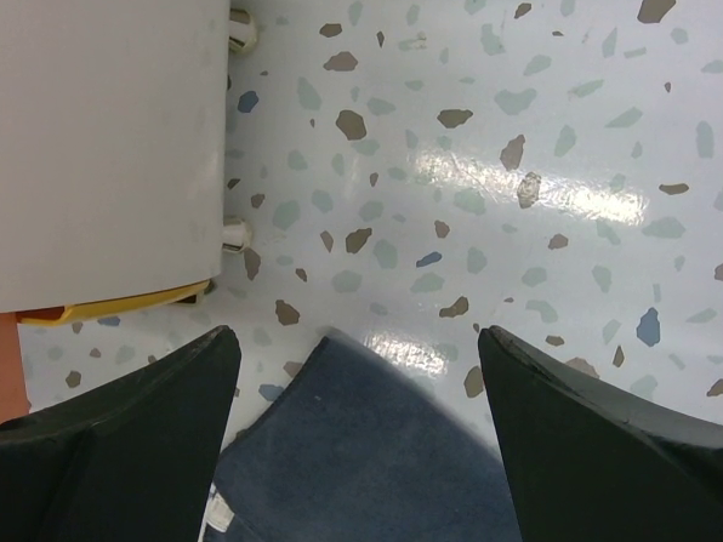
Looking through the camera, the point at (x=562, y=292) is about 276 millimeters away.
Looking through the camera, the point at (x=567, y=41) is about 261 millimeters away.
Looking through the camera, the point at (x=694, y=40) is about 247 millimeters away.
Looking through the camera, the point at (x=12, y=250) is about 127 millimeters away.
